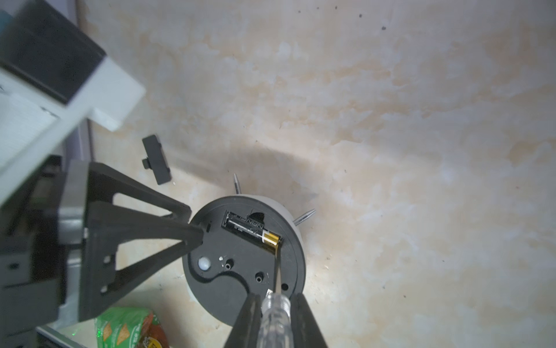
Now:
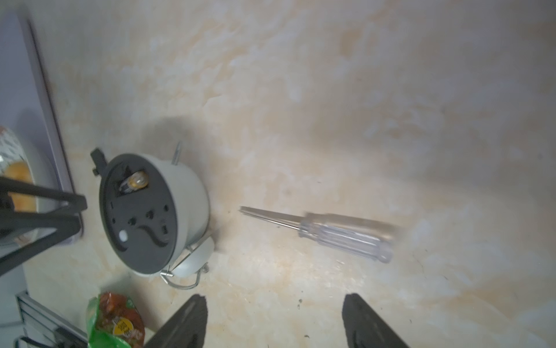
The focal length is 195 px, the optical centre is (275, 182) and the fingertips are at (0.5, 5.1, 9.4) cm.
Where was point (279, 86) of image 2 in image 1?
[433, 161]
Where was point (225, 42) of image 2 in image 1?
[383, 92]
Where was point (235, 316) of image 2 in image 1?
out of view
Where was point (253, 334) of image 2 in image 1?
out of view
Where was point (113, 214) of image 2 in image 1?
[204, 237]
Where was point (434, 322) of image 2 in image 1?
out of view
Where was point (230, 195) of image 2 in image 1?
[335, 243]
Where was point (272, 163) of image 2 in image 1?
[397, 229]
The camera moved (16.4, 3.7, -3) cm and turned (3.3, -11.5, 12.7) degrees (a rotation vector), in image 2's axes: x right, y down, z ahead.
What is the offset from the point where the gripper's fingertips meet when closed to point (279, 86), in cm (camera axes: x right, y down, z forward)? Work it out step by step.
In image 1: (433, 161)
Lens distortion: small
Without the rotation = (433, 161) rotated by (-3.3, 11.5, -12.7) degrees = (499, 123)
Shift in x = 499 - 279 = 220 px
Pixels from centre = 499 - 275 = 224 px
Depth = (focal length · move right - pixels from centre · move ahead) / shift = (195 · 16.4 - 224 · (-3)) / 220 = (3198 - (-672)) / 220 = 3870 / 220 = 17.6 cm
Right of the camera ≈ 0.3 cm
Down from the camera ≈ -8.1 cm
From the fingertips = (right, down, depth) - fingertips = (0.3, -8.1, 17.6) - (0.5, 5.1, 9.4) = (-0.2, -13.2, 8.2) cm
If I closed now, would that point be between the fingertips? no
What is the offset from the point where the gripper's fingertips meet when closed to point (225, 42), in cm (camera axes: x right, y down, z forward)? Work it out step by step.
In image 1: (383, 92)
Lens distortion: small
Without the rotation = (383, 92) rotated by (-3.3, 11.5, -12.7) degrees = (411, 66)
Shift in x = 411 - 225 = 186 px
Pixels from centre = 411 - 275 = 136 px
Depth = (focal length · move right - pixels from centre · move ahead) / shift = (195 · 16.4 - 136 · (-3)) / 186 = (3198 - (-408)) / 186 = 3606 / 186 = 19.4 cm
Right of the camera ≈ -5.0 cm
Down from the camera ≈ -13.0 cm
From the fingertips = (right, down, depth) - fingertips = (-5.0, -13.0, 19.4) - (0.5, 5.1, 9.4) = (-5.5, -18.1, 10.0) cm
If I closed now, would that point be between the fingertips? no
